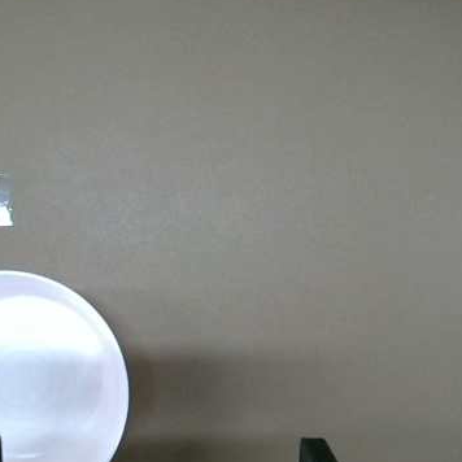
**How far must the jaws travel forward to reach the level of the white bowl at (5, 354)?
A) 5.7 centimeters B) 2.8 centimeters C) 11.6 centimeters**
C)

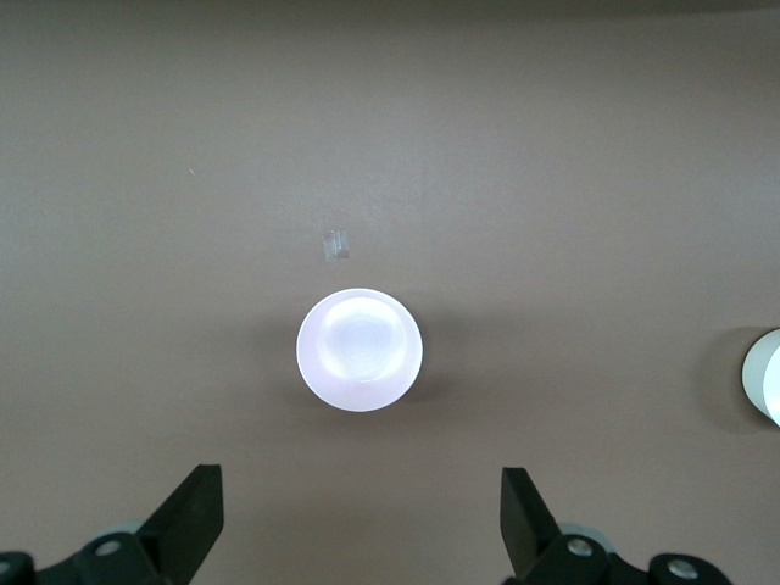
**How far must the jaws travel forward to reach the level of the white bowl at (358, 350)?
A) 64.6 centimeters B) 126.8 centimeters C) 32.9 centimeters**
C)

